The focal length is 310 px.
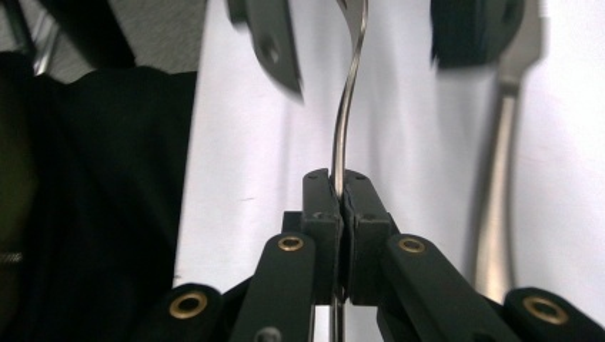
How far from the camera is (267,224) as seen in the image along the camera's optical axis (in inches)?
5.60

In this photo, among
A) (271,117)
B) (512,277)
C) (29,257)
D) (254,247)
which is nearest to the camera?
(512,277)

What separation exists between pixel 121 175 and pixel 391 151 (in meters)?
0.180

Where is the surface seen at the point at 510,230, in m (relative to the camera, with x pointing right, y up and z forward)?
(0.089, -0.025, 0.132)

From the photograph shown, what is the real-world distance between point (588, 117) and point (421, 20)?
0.098 meters

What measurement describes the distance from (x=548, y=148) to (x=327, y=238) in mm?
138

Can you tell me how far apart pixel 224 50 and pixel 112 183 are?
0.398ft

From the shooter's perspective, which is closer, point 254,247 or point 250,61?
point 254,247

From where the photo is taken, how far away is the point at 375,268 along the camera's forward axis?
75 millimetres

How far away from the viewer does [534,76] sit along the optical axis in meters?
0.163

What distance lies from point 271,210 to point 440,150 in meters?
0.087

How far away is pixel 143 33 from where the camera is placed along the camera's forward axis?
2.875 feet

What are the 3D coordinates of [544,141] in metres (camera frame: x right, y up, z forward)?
(0.119, 0.014, 0.151)

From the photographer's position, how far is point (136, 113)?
0.741ft

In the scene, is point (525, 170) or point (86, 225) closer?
point (525, 170)

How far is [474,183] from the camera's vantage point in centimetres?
14.5

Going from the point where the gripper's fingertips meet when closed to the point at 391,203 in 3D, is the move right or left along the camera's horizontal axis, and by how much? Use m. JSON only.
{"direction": "right", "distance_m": 0.033}

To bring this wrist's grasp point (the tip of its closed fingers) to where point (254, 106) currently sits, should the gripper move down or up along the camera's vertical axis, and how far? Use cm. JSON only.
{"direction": "up", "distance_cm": 4.1}

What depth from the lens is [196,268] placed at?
0.450 ft

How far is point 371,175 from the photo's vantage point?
14.9 centimetres

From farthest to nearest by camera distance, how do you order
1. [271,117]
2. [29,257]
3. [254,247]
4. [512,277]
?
[29,257]
[271,117]
[254,247]
[512,277]

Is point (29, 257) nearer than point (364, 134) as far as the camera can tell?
No

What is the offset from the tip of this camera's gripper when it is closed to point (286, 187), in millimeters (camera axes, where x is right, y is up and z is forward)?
(-17, -1, 36)

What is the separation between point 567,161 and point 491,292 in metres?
0.086

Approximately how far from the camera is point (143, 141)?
22.0 centimetres

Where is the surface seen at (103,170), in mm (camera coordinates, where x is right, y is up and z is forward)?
(-138, 0, 214)

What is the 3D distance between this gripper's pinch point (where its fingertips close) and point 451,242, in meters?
0.059
